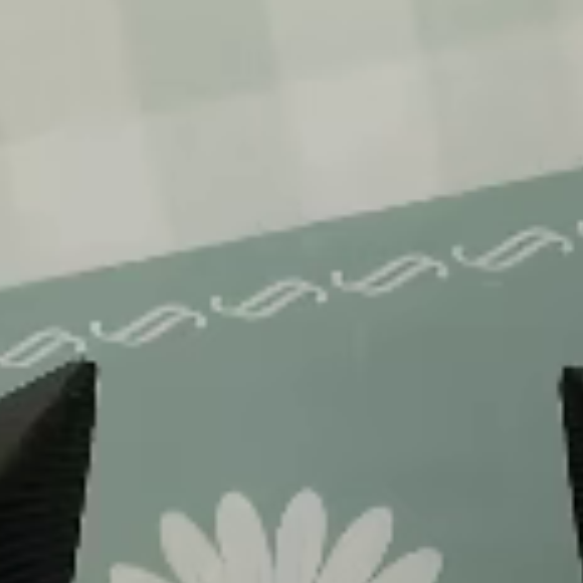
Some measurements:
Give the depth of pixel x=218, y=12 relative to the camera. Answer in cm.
I'd estimate 31.8 cm.
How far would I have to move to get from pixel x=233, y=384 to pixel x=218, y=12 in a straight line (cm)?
Just about 10.3 cm.
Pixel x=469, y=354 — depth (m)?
0.337 m.
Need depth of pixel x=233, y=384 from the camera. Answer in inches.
It's 13.5 in away.
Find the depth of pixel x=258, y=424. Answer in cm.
The depth is 34.6 cm.
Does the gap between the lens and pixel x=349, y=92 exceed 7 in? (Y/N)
Y.
